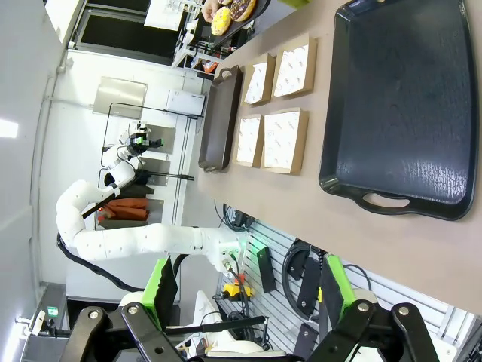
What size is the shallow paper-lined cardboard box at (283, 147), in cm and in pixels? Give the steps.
Actual span ≈ 15.0 cm
Edge pixels: (281, 173), (287, 109)
Span in pixels = √((287 - 281)² + (173 - 109)²) = 64 px
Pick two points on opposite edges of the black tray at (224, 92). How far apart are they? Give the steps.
Actual span ≈ 40.9 cm
Edge pixels: (212, 171), (228, 69)
Span in pixels = √((228 - 212)² + (171 - 69)²) = 103 px
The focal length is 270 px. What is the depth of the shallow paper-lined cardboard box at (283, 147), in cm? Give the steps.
Depth = focal length · actual span / span in pixels = 270 · 15.0 / 64 = 63.3 cm
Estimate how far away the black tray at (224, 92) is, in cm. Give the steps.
Depth = focal length · actual span / span in pixels = 270 · 40.9 / 103 = 107.2 cm
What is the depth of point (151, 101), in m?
3.985
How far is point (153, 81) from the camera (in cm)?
395.2
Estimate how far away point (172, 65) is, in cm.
353.0
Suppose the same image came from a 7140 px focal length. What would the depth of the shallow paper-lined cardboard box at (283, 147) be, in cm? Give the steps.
Depth = focal length · actual span / span in pixels = 7140 · 15.0 / 64 = 1673.4 cm
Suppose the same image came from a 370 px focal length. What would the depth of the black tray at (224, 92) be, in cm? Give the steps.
Depth = focal length · actual span / span in pixels = 370 · 40.9 / 103 = 146.9 cm
